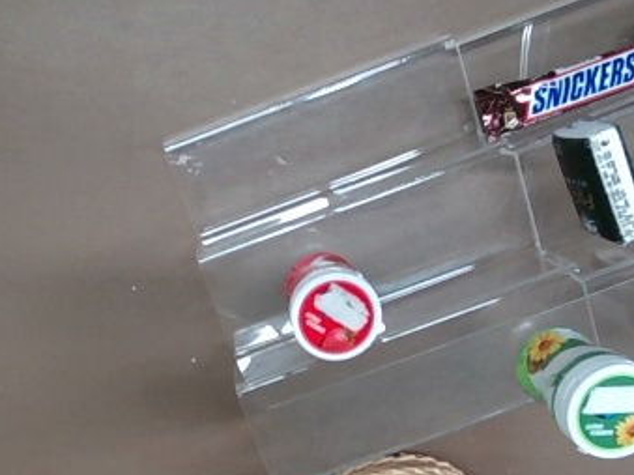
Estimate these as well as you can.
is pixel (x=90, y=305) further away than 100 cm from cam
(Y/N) N.
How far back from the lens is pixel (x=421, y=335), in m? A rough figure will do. Roughly 0.59 m.
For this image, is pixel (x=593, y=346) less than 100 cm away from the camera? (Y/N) Y.
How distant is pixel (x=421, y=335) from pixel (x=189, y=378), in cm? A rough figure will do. Roughly 19 cm.
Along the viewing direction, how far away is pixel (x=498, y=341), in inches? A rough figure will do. Roughly 20 in.
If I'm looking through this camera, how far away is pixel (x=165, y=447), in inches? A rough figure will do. Roughly 24 in.
